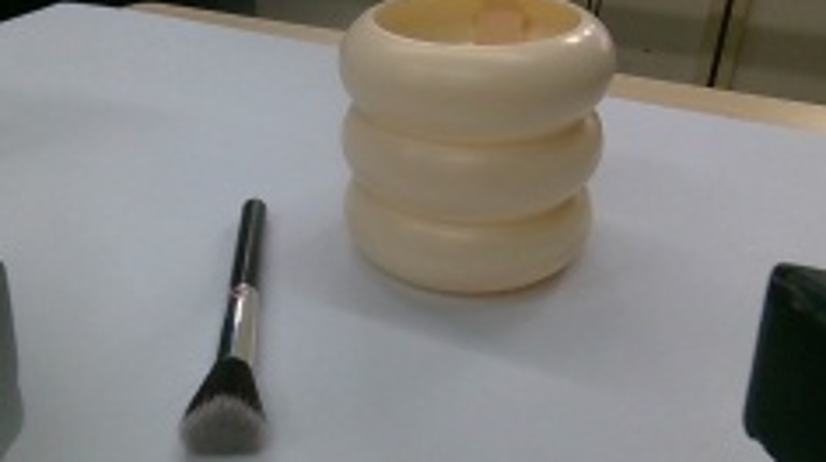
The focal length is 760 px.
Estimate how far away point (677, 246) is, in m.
0.32
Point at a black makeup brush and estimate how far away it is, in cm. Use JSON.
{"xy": [225, 421], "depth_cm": 23.5}
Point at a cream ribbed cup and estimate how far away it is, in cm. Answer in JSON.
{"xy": [477, 68], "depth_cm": 25.1}
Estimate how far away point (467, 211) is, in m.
0.28
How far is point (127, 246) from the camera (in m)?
0.34
